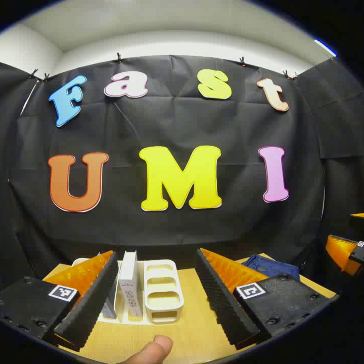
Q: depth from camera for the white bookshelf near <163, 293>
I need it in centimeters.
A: Somewhere near 32.6 centimeters.
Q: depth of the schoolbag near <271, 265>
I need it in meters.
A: Looks like 0.509 meters.
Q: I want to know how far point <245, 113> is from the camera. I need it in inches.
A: It's roughly 27.1 inches from the lens.
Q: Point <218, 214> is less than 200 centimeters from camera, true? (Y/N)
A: Y
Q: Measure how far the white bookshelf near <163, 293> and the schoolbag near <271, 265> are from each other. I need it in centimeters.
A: Just about 47.3 centimeters.
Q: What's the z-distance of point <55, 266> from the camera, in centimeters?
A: 51.3 centimeters from the camera.
